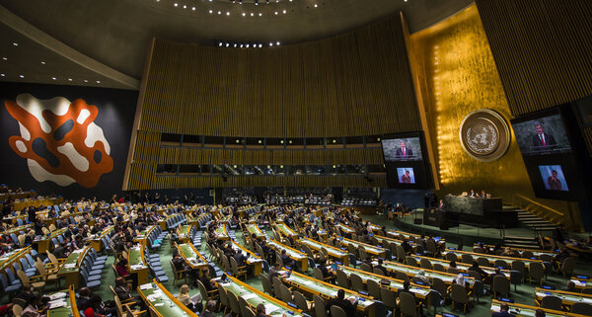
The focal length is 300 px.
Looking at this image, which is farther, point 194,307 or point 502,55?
point 502,55

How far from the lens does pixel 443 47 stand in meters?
20.3

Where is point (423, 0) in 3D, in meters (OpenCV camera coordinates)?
(8.40, -10.38, 19.56)

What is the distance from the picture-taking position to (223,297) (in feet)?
20.7

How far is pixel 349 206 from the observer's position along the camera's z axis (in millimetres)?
23484

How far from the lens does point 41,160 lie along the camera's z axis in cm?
2092

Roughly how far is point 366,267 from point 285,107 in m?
19.3

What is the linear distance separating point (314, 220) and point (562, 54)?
1349 centimetres

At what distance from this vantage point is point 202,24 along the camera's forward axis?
23.8 meters

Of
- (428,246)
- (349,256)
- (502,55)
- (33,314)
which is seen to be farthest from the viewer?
(502,55)

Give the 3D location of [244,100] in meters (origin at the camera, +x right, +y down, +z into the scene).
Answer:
(-4.43, -4.98, 25.47)

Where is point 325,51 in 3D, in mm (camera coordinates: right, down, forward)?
(2472, -9052, 25281)

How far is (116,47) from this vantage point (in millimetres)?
21766

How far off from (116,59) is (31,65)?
518 cm

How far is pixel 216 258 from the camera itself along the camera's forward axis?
10.2m

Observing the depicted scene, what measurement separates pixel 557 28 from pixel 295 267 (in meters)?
14.1

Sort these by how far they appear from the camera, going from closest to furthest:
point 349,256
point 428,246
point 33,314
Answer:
1. point 33,314
2. point 349,256
3. point 428,246

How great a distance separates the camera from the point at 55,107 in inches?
849

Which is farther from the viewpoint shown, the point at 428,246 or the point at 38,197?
the point at 38,197

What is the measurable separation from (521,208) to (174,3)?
1008 inches

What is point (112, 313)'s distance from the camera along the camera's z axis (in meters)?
5.94

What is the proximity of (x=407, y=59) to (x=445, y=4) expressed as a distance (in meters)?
4.13
